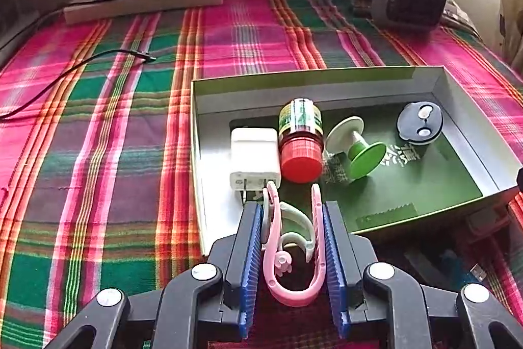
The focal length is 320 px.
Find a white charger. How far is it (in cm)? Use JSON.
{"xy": [256, 157], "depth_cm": 20.3}
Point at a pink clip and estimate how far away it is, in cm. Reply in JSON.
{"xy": [292, 298], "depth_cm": 10.1}
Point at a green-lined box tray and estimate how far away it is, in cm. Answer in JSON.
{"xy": [465, 171], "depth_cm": 23.8}
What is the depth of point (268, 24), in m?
0.394
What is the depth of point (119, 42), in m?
0.343
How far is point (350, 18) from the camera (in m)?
0.448
